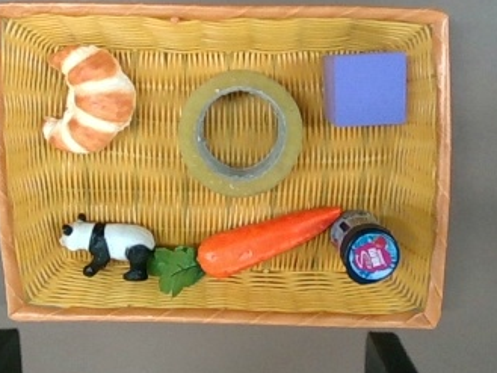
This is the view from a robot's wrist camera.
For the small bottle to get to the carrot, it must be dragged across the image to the left.
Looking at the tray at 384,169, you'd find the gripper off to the left in this shot.
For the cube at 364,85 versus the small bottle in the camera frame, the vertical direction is up.
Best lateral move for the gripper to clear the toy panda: right.
